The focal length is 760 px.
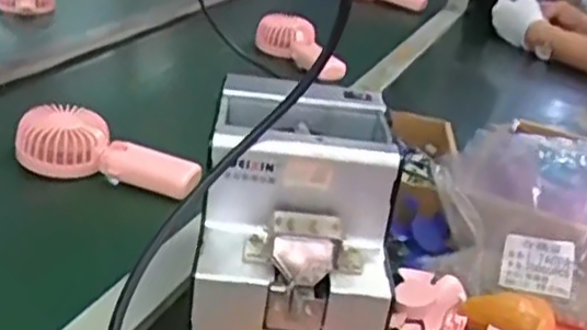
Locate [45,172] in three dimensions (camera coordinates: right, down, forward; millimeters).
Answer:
(-234, 7, 712)

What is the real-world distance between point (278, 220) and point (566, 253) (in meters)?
0.217

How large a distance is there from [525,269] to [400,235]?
10.5 centimetres

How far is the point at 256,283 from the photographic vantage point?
0.463m

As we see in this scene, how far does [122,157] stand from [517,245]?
0.363 meters

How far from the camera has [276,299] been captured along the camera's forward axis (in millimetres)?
470

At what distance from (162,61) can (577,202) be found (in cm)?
123.1

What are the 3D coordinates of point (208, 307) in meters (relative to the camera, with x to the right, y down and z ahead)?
(-0.053, 0.089, 0.477)

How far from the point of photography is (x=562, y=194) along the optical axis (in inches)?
25.10

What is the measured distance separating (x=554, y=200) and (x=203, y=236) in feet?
1.033

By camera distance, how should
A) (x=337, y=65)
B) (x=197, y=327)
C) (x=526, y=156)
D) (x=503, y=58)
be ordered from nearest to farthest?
1. (x=197, y=327)
2. (x=526, y=156)
3. (x=337, y=65)
4. (x=503, y=58)

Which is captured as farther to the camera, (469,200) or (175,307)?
(469,200)

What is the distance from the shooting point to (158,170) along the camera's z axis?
0.700 metres

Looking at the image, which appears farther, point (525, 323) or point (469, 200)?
point (469, 200)

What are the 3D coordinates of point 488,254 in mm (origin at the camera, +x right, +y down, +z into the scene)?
(155, 71, 610)

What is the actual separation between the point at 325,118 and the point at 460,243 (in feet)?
0.558

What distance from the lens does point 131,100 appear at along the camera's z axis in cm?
187.3

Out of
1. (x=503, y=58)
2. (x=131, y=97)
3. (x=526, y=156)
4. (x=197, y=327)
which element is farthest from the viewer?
(x=131, y=97)

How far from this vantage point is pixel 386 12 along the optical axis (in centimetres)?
150.9

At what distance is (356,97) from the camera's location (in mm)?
567

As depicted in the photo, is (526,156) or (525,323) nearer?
(525,323)

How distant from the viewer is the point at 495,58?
119.8cm

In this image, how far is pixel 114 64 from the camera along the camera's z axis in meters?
1.774
